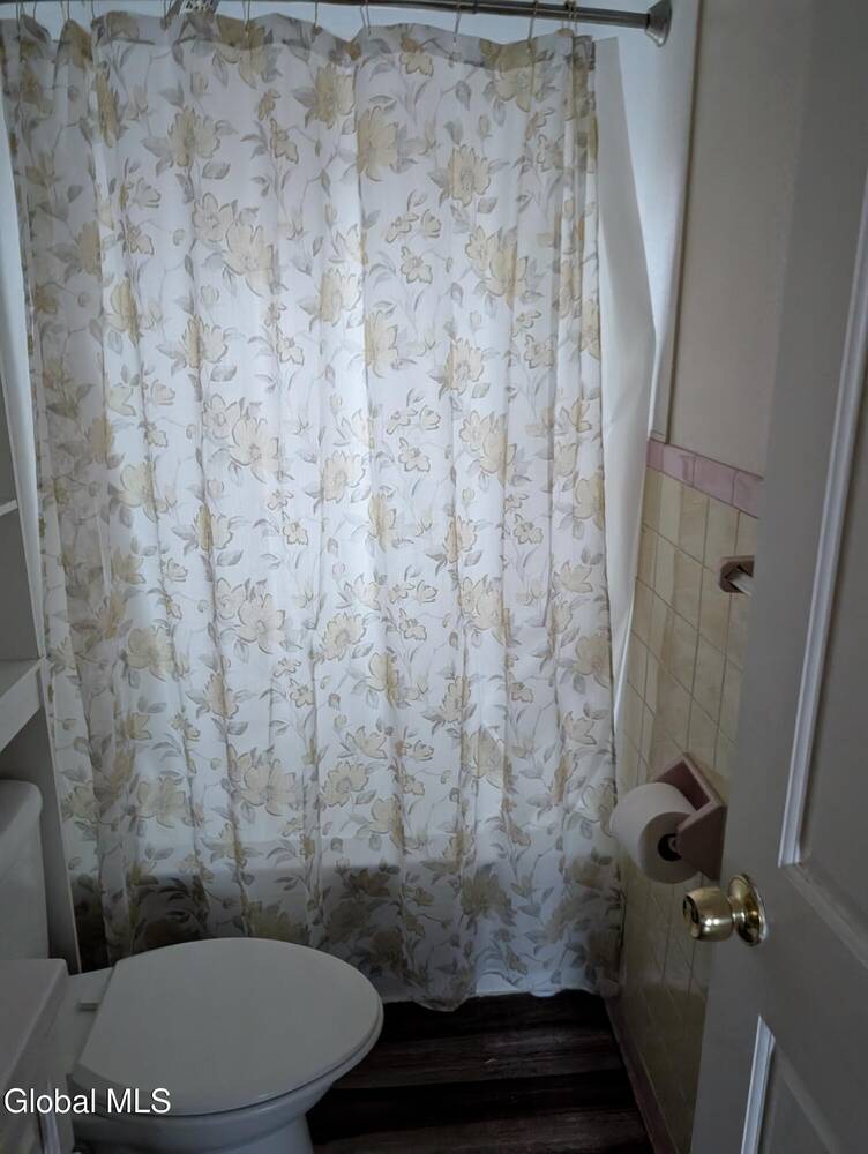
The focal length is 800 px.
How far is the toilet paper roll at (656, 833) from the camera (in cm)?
128.7
